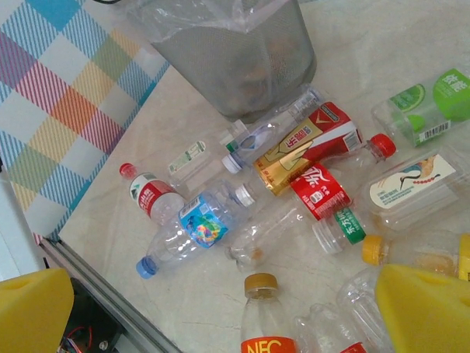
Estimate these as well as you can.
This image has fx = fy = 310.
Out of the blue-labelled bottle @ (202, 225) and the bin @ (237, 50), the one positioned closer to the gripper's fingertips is the blue-labelled bottle.
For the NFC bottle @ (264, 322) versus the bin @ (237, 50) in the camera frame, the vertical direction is down.
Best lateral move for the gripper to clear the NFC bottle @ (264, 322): left.
